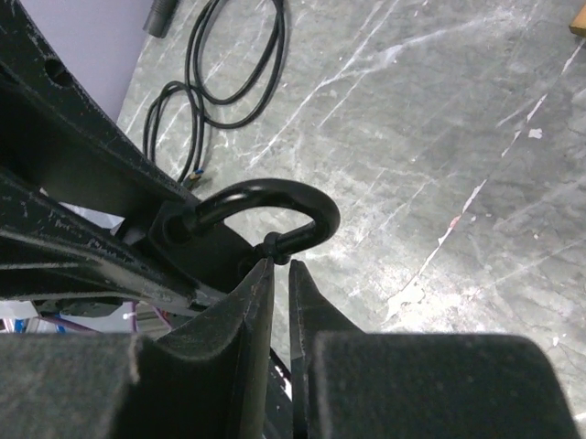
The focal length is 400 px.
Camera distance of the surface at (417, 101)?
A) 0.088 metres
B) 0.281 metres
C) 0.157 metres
B
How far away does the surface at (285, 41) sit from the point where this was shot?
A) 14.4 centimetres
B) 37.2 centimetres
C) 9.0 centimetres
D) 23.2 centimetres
B
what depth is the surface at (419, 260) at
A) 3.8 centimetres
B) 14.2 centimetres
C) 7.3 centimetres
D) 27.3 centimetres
D
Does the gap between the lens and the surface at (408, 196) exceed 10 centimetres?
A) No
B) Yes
B
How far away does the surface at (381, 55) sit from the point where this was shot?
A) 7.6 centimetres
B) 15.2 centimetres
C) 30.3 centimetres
C
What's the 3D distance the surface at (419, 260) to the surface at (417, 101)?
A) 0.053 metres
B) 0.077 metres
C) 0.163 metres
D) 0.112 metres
D
